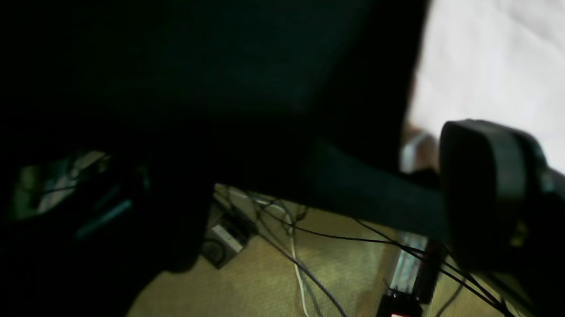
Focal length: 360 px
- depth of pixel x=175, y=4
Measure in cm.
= 14.8
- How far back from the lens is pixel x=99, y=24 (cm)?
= 15.1
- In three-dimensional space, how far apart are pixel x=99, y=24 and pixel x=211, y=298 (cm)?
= 93.0
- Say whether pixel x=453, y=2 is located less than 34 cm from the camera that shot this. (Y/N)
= Y
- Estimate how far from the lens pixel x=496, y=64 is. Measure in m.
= 0.142
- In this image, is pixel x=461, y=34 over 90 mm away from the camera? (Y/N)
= Y
